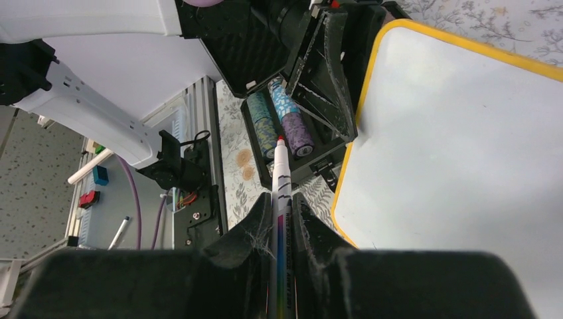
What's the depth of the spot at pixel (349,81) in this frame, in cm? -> Maybe 30.1 cm.
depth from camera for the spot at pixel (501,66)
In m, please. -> 0.180 m.
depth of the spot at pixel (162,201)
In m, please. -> Roughly 0.661 m from the viewpoint.
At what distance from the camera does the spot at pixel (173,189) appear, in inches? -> Approximately 26.2 in.
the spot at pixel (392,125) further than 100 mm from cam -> yes
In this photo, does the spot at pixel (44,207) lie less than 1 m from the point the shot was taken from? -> no
